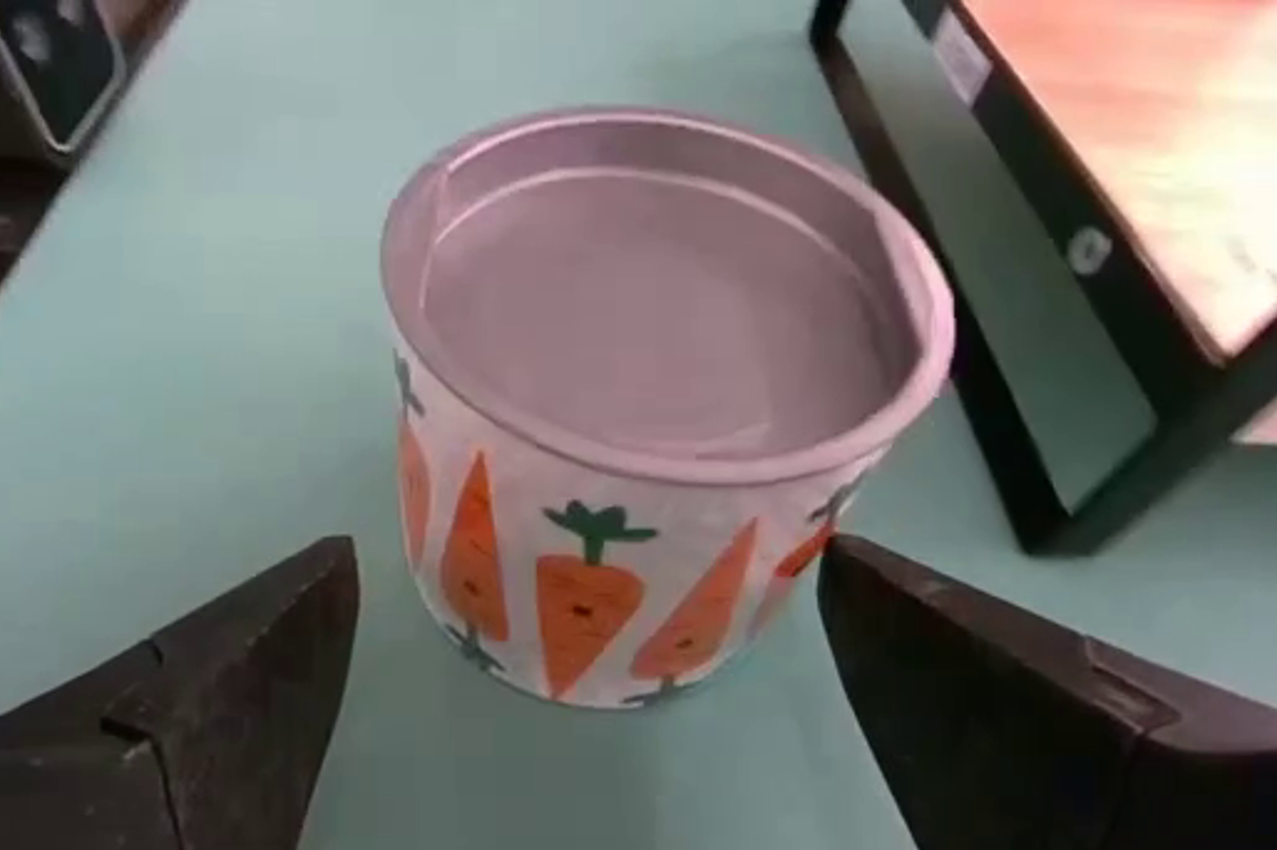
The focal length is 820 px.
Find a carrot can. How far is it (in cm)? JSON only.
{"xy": [672, 297], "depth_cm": 10.3}
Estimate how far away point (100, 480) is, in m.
0.142
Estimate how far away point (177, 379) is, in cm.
15.8
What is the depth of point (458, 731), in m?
0.119
